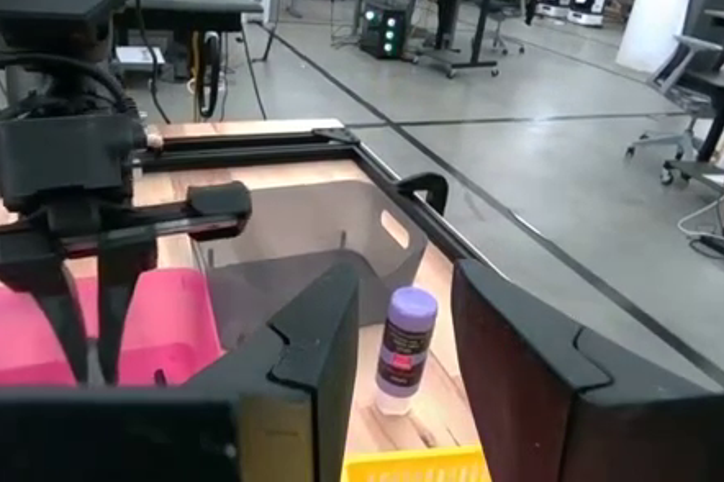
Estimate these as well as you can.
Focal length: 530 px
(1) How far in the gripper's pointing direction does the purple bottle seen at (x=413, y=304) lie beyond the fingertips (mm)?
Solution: 215 millimeters
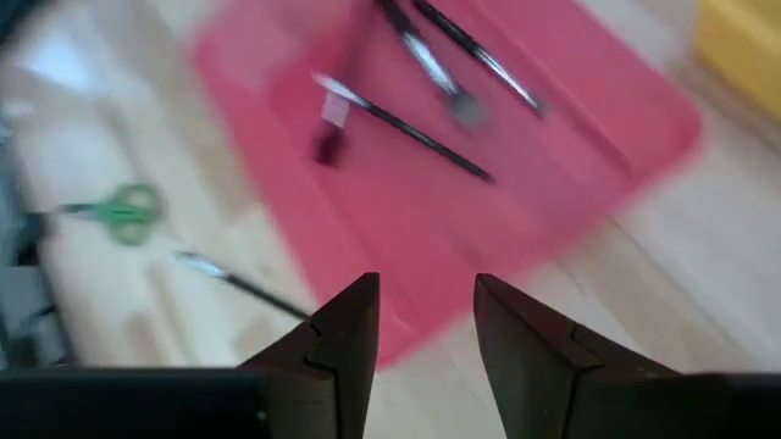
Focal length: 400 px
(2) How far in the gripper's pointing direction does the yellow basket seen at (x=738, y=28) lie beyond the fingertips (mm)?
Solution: 95 millimeters
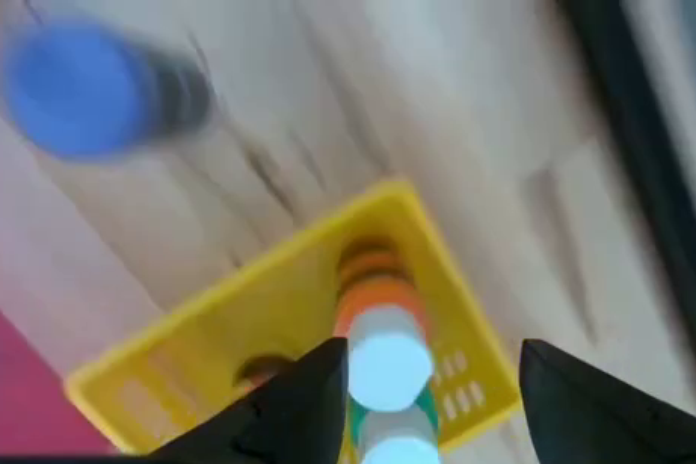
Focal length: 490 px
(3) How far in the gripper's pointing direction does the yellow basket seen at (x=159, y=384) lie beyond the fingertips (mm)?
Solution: 94 millimeters
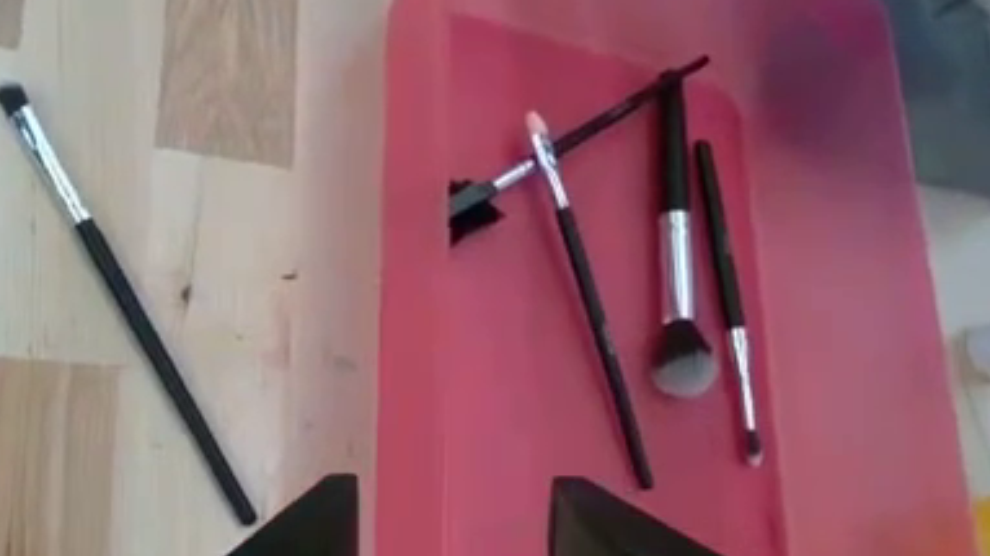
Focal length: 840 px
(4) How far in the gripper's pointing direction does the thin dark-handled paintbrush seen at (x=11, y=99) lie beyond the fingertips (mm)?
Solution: 171 millimeters
